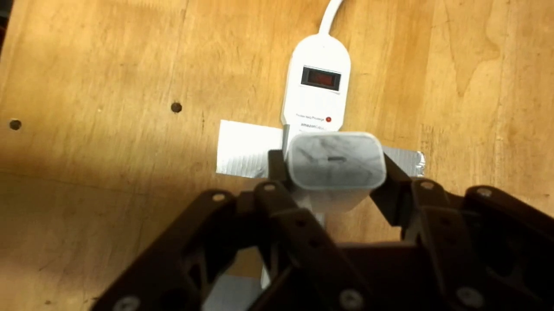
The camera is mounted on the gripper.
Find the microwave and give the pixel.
No microwave in view

When you look at this photo, can you tell me which of the two, the white plug-in charger block or point x=456, y=15, is positioned farther away from the camera that took it?
Point x=456, y=15

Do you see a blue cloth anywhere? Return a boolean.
False

